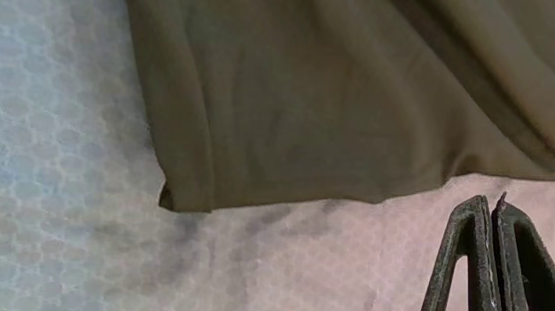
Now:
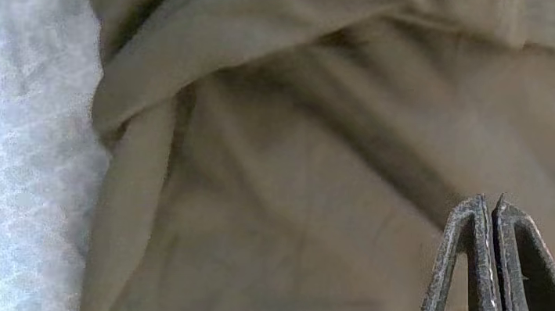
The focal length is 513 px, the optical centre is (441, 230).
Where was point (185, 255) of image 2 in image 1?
[254, 70]
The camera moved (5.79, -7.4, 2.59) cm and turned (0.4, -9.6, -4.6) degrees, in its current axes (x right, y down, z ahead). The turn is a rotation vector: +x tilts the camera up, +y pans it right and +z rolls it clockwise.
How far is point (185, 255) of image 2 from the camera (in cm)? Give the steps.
In image 1: (254, 70)
Lens distortion: small
Corrected for the turn = (254, 70) rotated by (-0.4, 9.6, 4.6) degrees = (359, 70)
Disparity in y = 70 - 255 = -185 px
Pixels from centre = 70 - 230 = -160 px
Depth = (focal length * move down - pixels from centre * move ahead) / disparity = (513 * (-7.4) - (-160) * 2.59) / (-185) = (-3796.2 - (-414.4)) / (-185) = -3381.8 / (-185) = 18.3 cm
